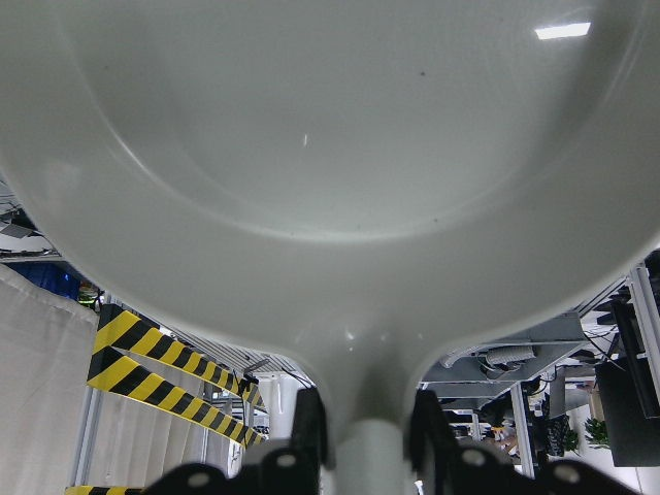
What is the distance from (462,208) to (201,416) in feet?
5.10

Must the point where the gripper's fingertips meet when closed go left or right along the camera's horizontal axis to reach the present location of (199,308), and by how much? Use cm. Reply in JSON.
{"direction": "left", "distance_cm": 5.1}

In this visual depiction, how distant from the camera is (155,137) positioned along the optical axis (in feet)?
0.57

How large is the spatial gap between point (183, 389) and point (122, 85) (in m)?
1.41

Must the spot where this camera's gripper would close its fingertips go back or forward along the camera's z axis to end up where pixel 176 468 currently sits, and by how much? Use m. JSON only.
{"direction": "back", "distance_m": 0.051}

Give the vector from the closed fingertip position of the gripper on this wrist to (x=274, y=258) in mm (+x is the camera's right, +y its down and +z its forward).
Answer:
(-32, -54, 13)

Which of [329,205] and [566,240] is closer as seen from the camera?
[566,240]

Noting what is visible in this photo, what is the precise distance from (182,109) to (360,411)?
122 mm

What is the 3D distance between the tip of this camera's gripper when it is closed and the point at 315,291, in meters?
0.05

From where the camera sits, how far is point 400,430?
13.2 centimetres

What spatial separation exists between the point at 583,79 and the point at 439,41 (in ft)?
0.17

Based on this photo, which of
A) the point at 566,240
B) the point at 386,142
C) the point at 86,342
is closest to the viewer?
the point at 566,240

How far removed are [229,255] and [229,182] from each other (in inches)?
1.27

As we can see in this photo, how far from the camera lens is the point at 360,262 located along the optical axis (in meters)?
0.18

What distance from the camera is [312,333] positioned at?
0.15 meters

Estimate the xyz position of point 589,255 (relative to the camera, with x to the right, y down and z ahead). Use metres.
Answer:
(0.077, 0.002, 0.144)

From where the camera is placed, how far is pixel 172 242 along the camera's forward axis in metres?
0.16

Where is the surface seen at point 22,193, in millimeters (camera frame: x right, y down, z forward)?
(-85, -15, 130)

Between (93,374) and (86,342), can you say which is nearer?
(93,374)

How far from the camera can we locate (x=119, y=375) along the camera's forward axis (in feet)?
3.63

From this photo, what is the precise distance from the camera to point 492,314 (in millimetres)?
145

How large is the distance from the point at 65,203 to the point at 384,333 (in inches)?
4.07

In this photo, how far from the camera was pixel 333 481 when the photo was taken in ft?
0.42

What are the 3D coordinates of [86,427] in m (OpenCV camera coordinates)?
(-0.511, 0.374, 0.993)

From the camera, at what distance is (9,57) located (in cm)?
13.7

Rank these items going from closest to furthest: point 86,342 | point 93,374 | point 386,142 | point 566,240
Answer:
point 566,240 < point 386,142 < point 93,374 < point 86,342

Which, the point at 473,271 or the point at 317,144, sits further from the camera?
the point at 317,144
